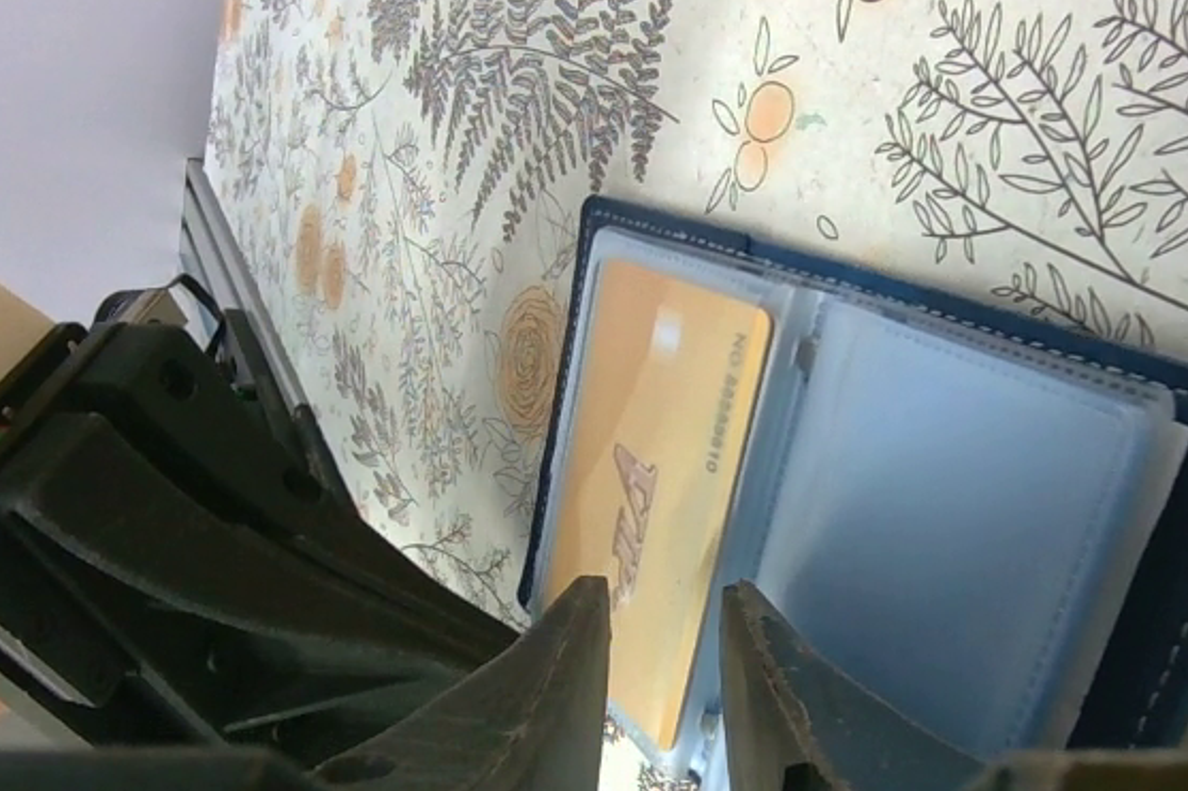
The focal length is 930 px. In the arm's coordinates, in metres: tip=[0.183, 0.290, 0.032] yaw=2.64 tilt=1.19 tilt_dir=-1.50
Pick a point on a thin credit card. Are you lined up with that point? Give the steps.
Thin credit card: at (675, 342)
Where the gripper would land if lowered vertically: (791, 589)
Gap right in the picture ~ -0.016 m
Gap up in the picture ~ 0.046 m
Picture right, in the arm's axes = (cos(yaw), sin(yaw)) = (cos(2.64), sin(2.64)) = (-0.877, 0.481)
Picture up, in the arm's axes = (-sin(yaw), cos(yaw)) = (-0.481, -0.877)
Move = gap right * picture right + gap up * picture up = -0.016 * (-0.877, 0.481) + 0.046 * (-0.481, -0.877) = (-0.008, -0.048) m
New position = tip + move = (0.183, 0.290) + (-0.008, -0.048) = (0.175, 0.242) m
Length of the move = sqrt((-0.008)**2 + (-0.048)**2) = 0.049 m
Lined up (within 0.02 m)? 0.049 >= 0.02, so no
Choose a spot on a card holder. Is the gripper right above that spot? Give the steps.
Card holder: at (1165, 604)
Where the gripper would land if lowered vertically: (791, 589)
Gap right in the picture ~ 0.068 m
Gap up in the picture ~ 0.003 m
Picture right, in the arm's axes = (cos(yaw), sin(yaw)) = (cos(2.64), sin(2.64)) = (-0.877, 0.481)
Picture up, in the arm's axes = (-sin(yaw), cos(yaw)) = (-0.481, -0.877)
Move = gap right * picture right + gap up * picture up = 0.068 * (-0.877, 0.481) + 0.003 * (-0.481, -0.877) = (-0.061, 0.030) m
New position = tip + move = (0.183, 0.290) + (-0.061, 0.030) = (0.122, 0.320) m
Length of the move = sqrt((-0.061)**2 + 0.030**2) = 0.068 m
Lined up (within 0.02 m)? 0.068 >= 0.02, so no
